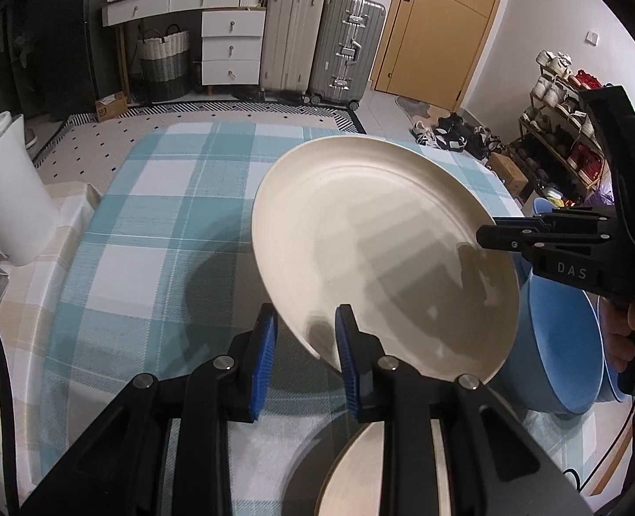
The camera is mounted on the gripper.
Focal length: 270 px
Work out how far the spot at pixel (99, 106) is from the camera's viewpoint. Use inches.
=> 46.7 in
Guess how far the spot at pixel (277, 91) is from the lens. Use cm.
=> 160.5 cm
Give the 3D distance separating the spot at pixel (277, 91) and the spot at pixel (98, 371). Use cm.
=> 191.5 cm
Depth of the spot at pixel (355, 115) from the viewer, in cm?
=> 175.4 cm
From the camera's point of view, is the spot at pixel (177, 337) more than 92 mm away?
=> yes
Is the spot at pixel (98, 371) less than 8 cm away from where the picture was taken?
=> no
